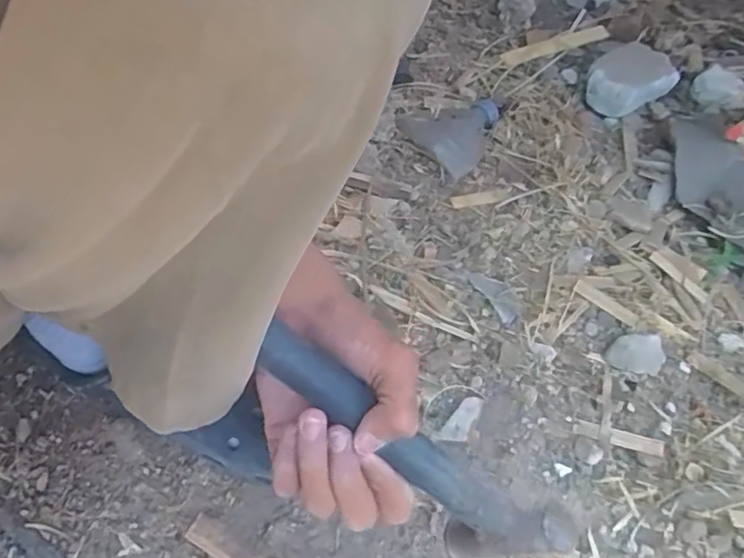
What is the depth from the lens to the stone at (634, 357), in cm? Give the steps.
Edges: (603, 356), (665, 357)
Real size across the view ≈ 5.6 cm
Size in pixels = √((665 - 603)² + (357 - 356)²) = 62 px
Focal length ≈ 600 px
Depth = focal length × real size / size in pixels = 600 × 5.6 / 62 = 54.2 cm
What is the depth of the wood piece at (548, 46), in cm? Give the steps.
Edges: (499, 62), (606, 29)
Real size across the view ≈ 15.9 cm
Size in pixels = √((606 - 499)² + (62 - 29)²) = 112 px
Depth = focal length × real size / size in pixels = 600 × 15.9 / 112 = 85.2 cm
